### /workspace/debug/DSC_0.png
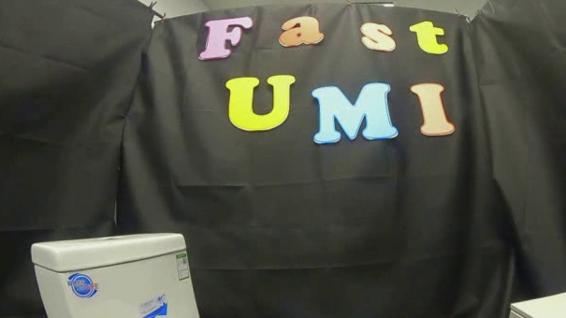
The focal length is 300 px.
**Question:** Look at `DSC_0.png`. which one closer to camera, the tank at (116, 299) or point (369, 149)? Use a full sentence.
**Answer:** Looking at the tank at (116, 299) and point (369, 149), what sits nearer the lens is the tank at (116, 299).

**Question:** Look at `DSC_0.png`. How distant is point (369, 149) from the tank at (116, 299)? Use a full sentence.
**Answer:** The direct distance between the tank at (116, 299) and point (369, 149) works out to 1150 mm.

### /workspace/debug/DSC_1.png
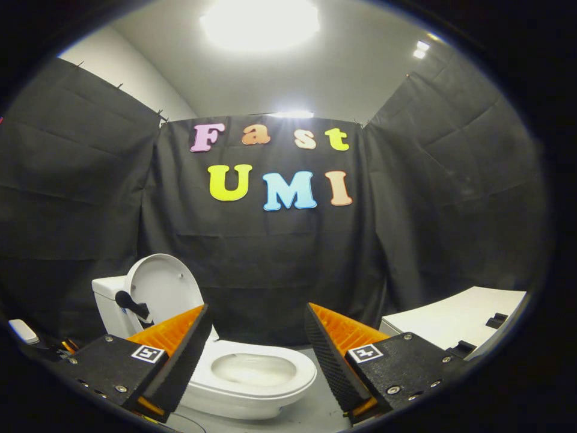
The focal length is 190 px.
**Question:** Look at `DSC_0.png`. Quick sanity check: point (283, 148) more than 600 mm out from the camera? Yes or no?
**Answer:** Yes

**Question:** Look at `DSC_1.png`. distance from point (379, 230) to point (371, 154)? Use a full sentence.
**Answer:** The Euclidean distance from point (379, 230) to point (371, 154) measures 739 mm.

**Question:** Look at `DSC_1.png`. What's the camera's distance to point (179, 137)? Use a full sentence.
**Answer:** The distance between the lens and point (179, 137) is 1430 mm.

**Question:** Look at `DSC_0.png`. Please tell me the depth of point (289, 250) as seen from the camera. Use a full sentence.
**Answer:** The photo places point (289, 250) at a depth of 1227 mm.

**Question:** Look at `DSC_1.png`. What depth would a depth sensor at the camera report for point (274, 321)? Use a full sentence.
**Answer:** The distance between the lens and point (274, 321) is 1189 mm.

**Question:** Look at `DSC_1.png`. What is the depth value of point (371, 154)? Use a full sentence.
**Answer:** Along the camera's viewing axis, point (371, 154) is 1428 mm out.

